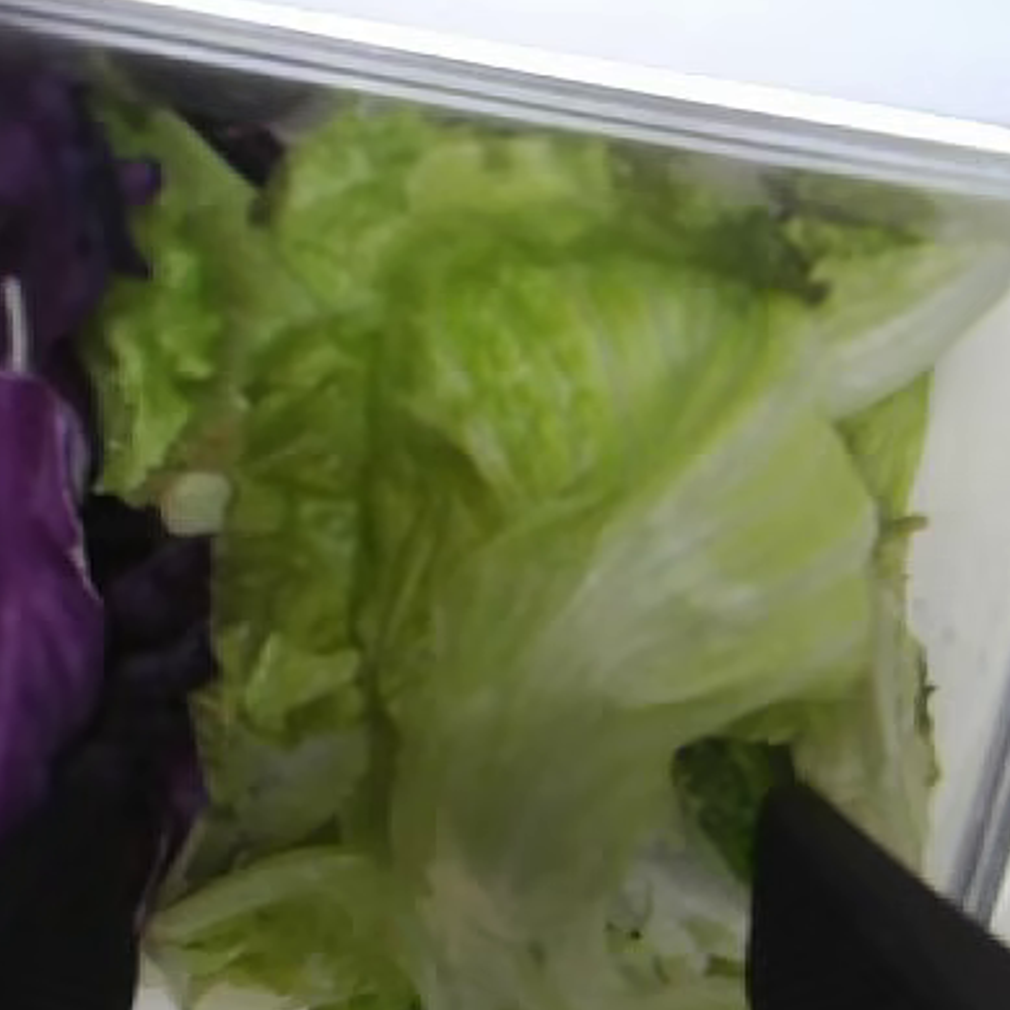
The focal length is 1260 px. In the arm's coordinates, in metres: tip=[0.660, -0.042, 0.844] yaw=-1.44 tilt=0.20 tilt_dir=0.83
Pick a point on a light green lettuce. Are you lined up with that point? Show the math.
Light green lettuce: at (567, 473)
Where the gripper would land: (455, 835)
Offset right in the image ~ 0.011 m
Offset up in the image ~ 0.037 m
Image right, in the arm's axes = (cos(yaw), sin(yaw)) = (cos(-1.44), sin(-1.44)) = (0.130, -0.991)
Image up, in the arm's axes = (-sin(yaw), cos(yaw)) = (0.991, 0.130)
Move = offset right * image right + offset up * image up = 0.011 * (0.130, -0.991) + 0.037 * (0.991, 0.130) = (0.038, -0.006) m
Target = tip + move = (0.660, -0.042) + (0.038, -0.006) = (0.698, -0.048) m
Length of the move = sqrt(0.038**2 + (-0.006)**2) = 0.038 m
Lined up (within 0.02 m)? 0.038 >= 0.02, so no
